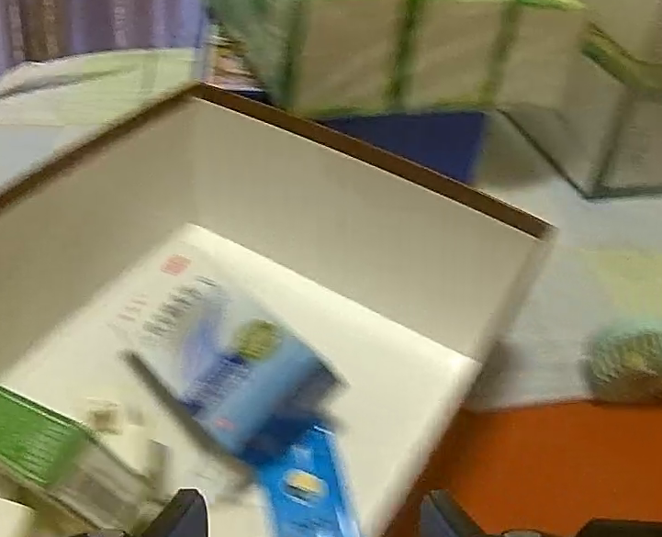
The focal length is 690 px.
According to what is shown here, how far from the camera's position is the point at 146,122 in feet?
1.324

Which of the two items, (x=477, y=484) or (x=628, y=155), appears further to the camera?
(x=628, y=155)

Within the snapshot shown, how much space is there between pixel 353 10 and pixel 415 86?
84 mm

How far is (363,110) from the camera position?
1.563ft

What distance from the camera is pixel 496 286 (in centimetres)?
39.5

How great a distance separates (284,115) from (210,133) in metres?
0.061

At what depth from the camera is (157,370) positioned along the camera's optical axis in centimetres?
34.6

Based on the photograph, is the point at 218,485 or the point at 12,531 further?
the point at 218,485

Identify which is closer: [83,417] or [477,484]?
[83,417]

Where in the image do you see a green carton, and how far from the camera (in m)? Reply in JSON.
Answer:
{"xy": [21, 424], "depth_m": 0.255}

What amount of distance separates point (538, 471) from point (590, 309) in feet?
0.528

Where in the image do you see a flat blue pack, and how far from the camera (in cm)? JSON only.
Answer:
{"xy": [315, 499], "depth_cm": 33.4}

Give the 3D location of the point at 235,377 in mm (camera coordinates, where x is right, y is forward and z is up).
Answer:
(-46, 328, -53)

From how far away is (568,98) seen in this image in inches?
23.86

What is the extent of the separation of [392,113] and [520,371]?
203 mm

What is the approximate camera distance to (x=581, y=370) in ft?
1.448

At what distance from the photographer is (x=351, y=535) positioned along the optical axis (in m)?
0.319

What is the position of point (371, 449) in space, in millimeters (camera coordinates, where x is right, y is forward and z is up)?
(23, 373, -100)

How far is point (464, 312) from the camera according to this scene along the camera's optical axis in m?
0.417

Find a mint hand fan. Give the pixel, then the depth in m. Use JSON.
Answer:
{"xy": [653, 370], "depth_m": 0.398}
